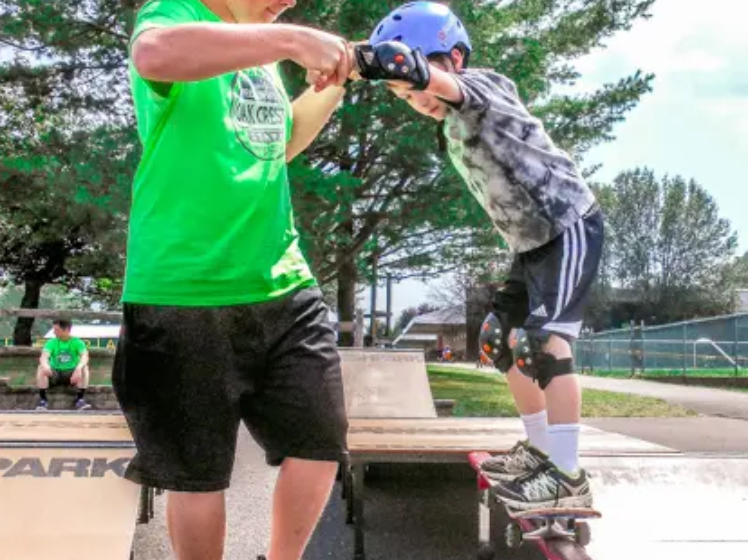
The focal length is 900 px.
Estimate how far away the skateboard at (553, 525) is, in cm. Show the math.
Edge pixels: (508, 518), (601, 517)
Actual size ~ 33.6 cm
Apparent size = sqrt((601 - 508)**2 + (518 - 517)**2) = 93 px
Distance = focal length * actual size / apparent size = 900 * 33.6 / 93 = 325.2 cm
